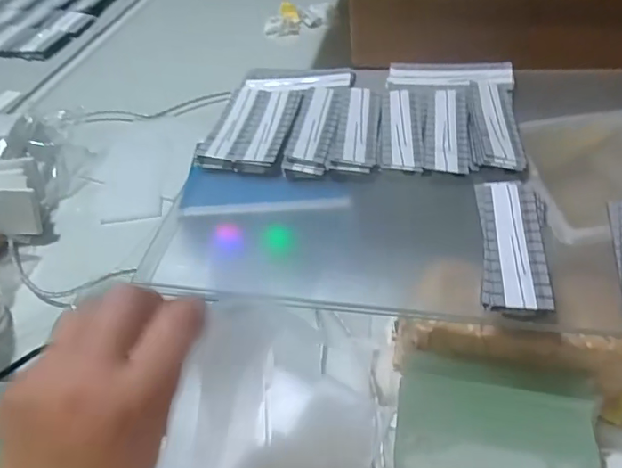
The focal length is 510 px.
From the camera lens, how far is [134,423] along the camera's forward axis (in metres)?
0.221

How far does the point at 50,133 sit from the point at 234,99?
25.7 cm

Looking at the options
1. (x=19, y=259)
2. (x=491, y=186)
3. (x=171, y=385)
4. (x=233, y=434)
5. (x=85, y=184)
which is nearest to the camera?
(x=171, y=385)

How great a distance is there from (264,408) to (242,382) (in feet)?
0.182

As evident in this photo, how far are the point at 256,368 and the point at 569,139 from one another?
1.225 feet

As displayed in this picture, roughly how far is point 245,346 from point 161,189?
36.8 cm

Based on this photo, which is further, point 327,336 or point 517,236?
point 327,336

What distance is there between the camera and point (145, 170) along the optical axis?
68.2cm

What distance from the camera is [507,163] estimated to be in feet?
1.463

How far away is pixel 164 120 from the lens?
28.86 inches

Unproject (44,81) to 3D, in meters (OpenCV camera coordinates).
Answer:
(-0.429, -0.245, 0.818)

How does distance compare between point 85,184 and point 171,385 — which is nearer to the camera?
point 171,385

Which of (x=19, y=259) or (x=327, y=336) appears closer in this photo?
(x=327, y=336)

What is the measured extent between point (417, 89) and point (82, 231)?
417mm

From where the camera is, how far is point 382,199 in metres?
0.479

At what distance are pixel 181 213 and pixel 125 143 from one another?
0.927ft

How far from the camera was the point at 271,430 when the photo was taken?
39.5 centimetres

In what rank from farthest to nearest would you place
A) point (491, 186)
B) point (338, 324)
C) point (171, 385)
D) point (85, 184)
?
1. point (85, 184)
2. point (338, 324)
3. point (491, 186)
4. point (171, 385)

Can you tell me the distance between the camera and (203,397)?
1.129ft

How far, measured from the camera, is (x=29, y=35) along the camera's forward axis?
0.870 m

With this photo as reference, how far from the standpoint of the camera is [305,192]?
48.8 cm

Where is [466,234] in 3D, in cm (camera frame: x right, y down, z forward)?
(14.1, 0.1, 45.9)

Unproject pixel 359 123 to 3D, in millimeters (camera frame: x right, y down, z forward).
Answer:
(49, -111, 509)
